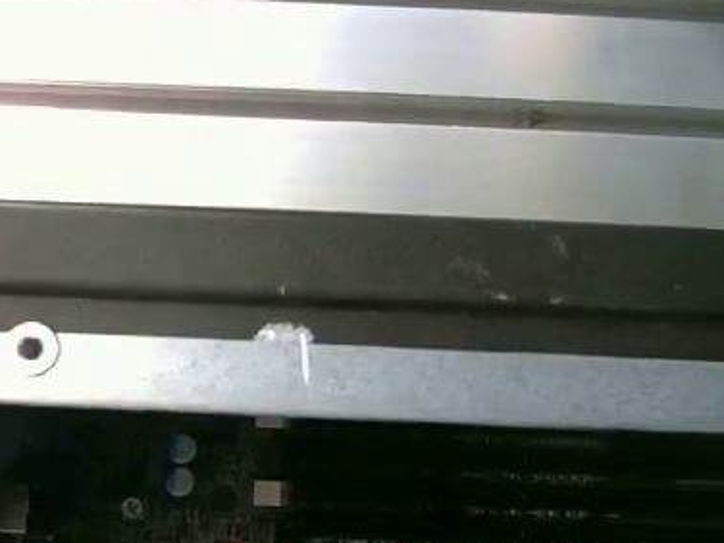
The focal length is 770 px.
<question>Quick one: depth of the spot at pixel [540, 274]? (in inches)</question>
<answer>2.7 in</answer>
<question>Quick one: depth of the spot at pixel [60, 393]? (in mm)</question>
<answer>72 mm</answer>
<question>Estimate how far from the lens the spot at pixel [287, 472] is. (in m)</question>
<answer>0.207 m</answer>
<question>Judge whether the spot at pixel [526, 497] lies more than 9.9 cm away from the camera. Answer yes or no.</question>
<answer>yes</answer>
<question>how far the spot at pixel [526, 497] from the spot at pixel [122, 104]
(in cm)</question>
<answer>17.7 cm</answer>
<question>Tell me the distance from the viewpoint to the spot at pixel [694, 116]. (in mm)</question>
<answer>242 mm</answer>
